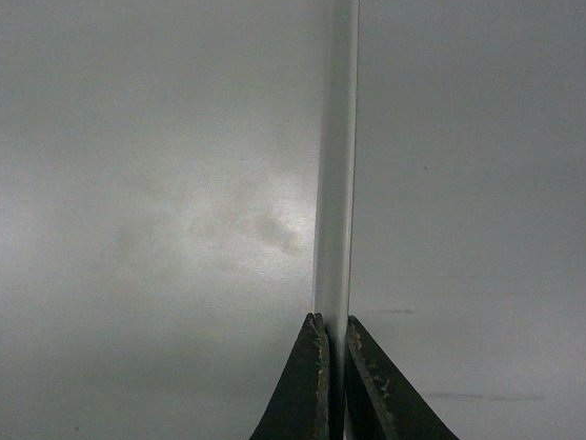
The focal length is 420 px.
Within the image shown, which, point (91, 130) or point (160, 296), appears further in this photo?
point (91, 130)

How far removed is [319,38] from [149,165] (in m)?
0.065

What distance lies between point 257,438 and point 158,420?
0.059m

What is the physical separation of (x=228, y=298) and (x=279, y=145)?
0.154ft

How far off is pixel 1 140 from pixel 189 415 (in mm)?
110

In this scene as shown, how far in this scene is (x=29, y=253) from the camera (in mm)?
126

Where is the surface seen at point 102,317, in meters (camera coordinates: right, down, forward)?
(-0.051, 0.026, 0.112)

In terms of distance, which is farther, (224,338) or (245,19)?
(245,19)

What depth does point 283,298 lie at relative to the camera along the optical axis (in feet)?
0.376

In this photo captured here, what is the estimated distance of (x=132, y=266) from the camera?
113 millimetres

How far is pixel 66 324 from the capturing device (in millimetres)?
114

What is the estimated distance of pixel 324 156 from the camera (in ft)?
0.420

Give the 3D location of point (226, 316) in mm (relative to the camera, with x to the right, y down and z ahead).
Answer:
(-18, 26, 112)

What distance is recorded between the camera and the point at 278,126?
0.127m

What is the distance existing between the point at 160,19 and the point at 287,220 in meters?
0.085

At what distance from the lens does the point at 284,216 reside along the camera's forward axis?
0.397ft

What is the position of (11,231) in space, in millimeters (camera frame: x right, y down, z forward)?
(-90, 4, 132)

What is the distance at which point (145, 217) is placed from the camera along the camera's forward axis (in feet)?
0.384

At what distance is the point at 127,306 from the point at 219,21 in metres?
0.094

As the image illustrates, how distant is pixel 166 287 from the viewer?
11.2 cm

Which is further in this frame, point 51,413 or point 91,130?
point 91,130
